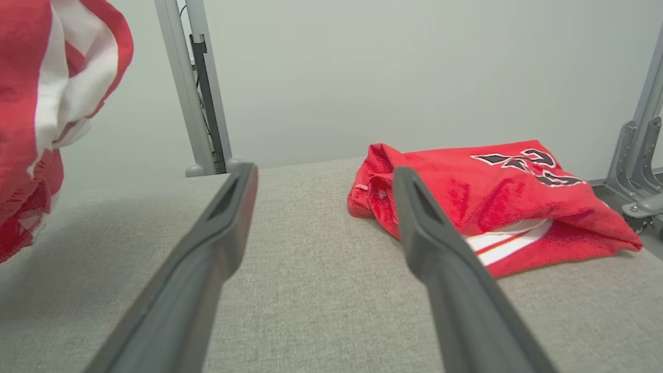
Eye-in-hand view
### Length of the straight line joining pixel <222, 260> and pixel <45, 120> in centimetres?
I'd say 15.2 centimeters.

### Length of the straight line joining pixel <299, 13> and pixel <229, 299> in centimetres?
I'd say 54.3 centimeters.

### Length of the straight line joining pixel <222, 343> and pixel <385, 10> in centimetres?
I'd say 61.7 centimeters.

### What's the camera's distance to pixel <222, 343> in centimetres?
Somewhere near 21.9 centimeters.

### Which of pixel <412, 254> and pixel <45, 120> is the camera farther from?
The more distant is pixel <45, 120>.

